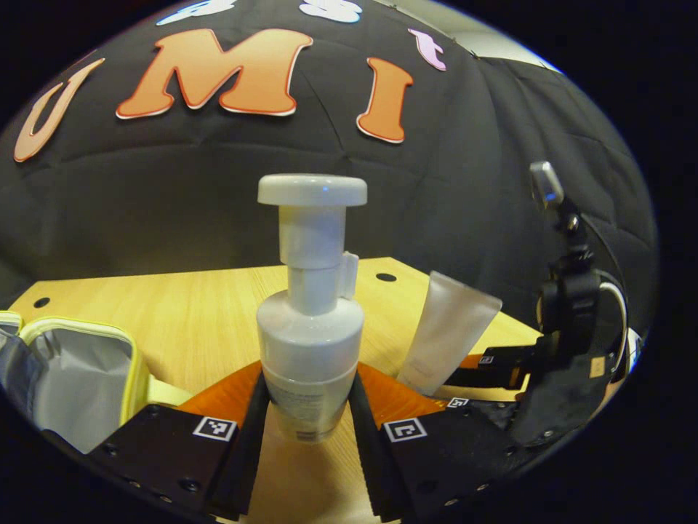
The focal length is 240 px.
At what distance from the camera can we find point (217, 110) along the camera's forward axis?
0.315 meters

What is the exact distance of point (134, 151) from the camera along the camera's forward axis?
263 millimetres

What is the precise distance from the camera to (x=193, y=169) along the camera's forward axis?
14.36 inches

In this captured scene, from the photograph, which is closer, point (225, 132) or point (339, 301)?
point (339, 301)

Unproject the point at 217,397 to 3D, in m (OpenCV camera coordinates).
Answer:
(-0.060, 0.075, 0.080)

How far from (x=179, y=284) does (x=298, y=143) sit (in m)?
0.450

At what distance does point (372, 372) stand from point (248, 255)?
1.610 ft

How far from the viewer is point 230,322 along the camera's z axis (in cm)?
35.2

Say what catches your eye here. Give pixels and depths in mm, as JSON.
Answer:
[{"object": "pump bottle", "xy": [310, 343], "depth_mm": 82}]

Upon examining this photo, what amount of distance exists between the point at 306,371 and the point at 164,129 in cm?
53.8

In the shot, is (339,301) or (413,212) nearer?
(339,301)

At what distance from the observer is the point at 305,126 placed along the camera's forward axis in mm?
435

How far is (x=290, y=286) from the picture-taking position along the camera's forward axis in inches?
3.54

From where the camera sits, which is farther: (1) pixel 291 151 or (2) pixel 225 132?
(1) pixel 291 151

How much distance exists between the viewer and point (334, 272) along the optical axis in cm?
8.9

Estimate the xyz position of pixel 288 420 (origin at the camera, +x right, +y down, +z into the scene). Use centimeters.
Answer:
(-3.2, 11.0, 10.8)

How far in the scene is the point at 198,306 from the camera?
0.369 m

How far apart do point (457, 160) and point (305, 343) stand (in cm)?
88.9
